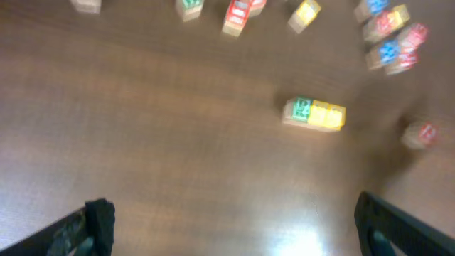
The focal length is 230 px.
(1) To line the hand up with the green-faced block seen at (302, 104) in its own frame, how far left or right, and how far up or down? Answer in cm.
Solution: Right 11.8 cm, down 5.4 cm.
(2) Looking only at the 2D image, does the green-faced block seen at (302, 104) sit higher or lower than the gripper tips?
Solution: Higher.
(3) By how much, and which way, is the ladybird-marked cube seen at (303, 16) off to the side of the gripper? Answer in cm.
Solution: Right 12.9 cm.
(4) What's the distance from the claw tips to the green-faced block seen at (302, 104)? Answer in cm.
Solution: 30.4 cm.
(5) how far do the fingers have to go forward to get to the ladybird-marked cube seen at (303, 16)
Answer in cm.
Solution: 36.3 cm.
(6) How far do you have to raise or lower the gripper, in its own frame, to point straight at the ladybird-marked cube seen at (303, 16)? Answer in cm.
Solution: Up 7.2 cm.
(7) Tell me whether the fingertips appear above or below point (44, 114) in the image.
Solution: Below.
